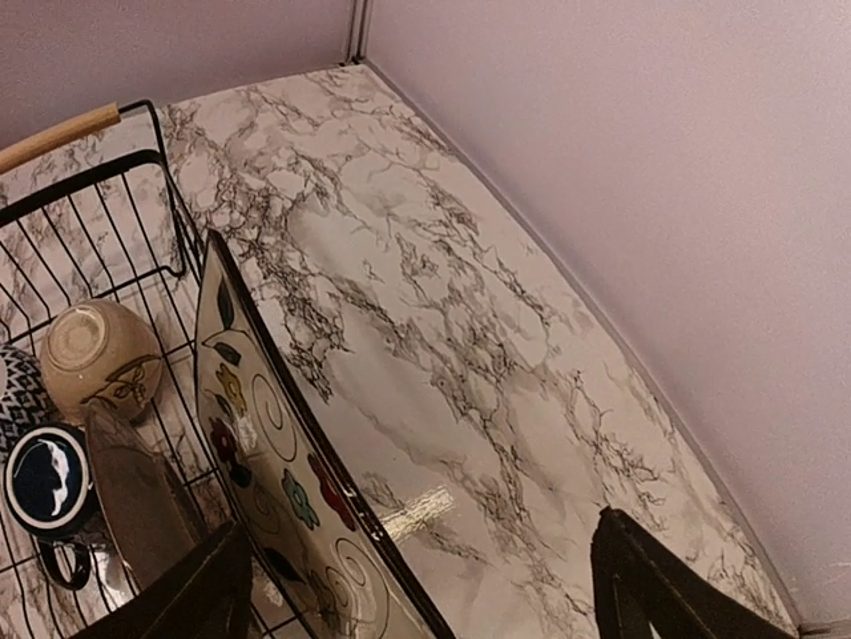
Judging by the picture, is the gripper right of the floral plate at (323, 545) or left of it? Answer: right
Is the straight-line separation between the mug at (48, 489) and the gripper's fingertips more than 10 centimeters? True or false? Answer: true
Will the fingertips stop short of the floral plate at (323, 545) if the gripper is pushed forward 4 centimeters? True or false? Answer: true
